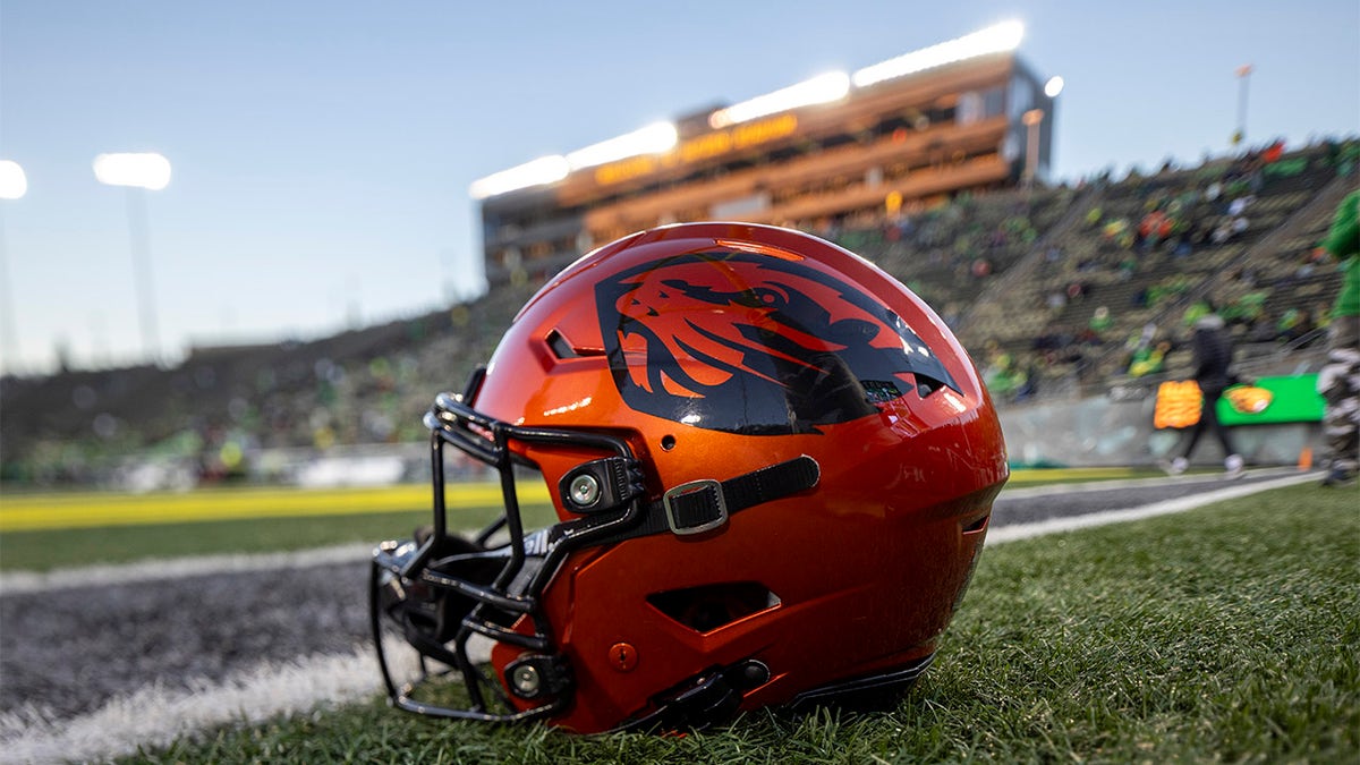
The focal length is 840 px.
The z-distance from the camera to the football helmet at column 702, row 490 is 42.0 centimeters.
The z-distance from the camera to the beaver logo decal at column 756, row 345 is 42.4 centimeters.
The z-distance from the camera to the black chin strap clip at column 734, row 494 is 41.8 centimeters.
